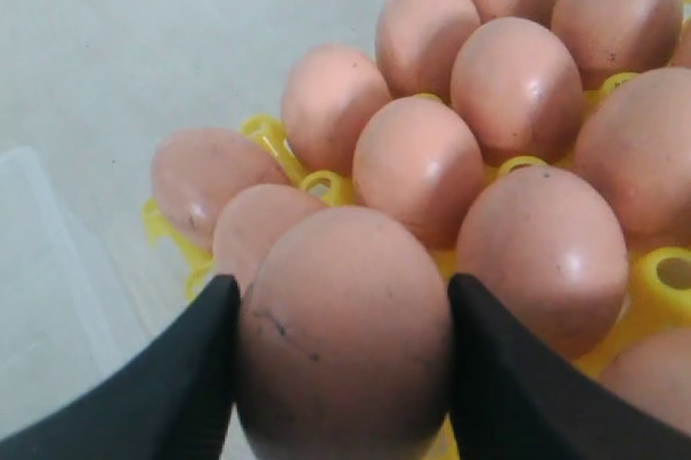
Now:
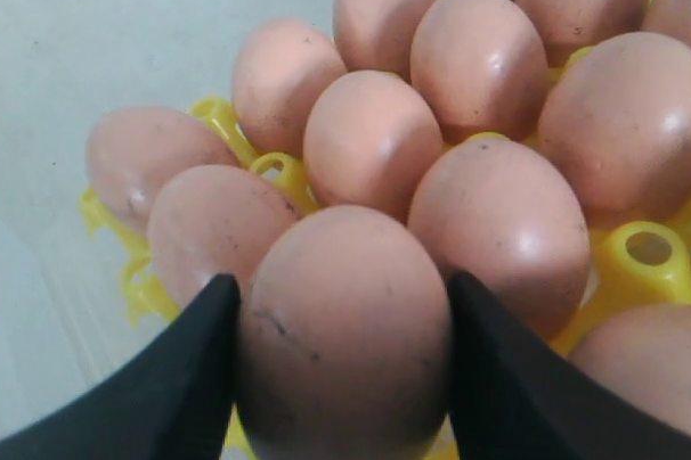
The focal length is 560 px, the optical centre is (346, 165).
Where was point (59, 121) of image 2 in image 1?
[110, 129]
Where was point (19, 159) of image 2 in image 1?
[74, 166]
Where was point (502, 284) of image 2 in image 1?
[542, 304]
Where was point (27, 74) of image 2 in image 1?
[77, 83]
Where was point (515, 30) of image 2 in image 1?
[553, 58]
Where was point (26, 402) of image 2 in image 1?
hidden
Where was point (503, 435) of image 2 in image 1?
on the gripper
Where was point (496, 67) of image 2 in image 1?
[534, 94]
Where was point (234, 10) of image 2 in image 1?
[273, 23]
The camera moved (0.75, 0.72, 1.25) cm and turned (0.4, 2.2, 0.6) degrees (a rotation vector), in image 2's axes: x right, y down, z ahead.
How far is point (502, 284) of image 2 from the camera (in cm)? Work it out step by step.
In image 1: (542, 304)
Lens distortion: small
Without the rotation = (542, 304) rotated by (-0.4, -2.2, -0.6) degrees = (520, 304)
Shift in y = 304 - 284 = 20 px
Pixels from centre = 304 - 165 = 139 px
Depth = (focal length × move down - pixels from centre × move ahead) / shift = (560 × 0.72 - 139 × 1.25) / 20 = (403.2 - 173.75) / 20 = 229.45 / 20 = 11.5 cm
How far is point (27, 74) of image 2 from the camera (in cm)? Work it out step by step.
In image 1: (77, 83)
Lens distortion: small
Without the rotation = (77, 83) rotated by (-0.4, -2.2, -0.6) degrees = (49, 88)
Shift in x = 49 - 27 = 22 px
Pixels from centre = 49 - 346 = -297 px
Depth = (focal length × move right - pixels from centre × move ahead) / shift = (560 × 0.75 - (-297) × 1.25) / 22 = (420 - (-371.25)) / 22 = 791.25 / 22 = 36.0 cm
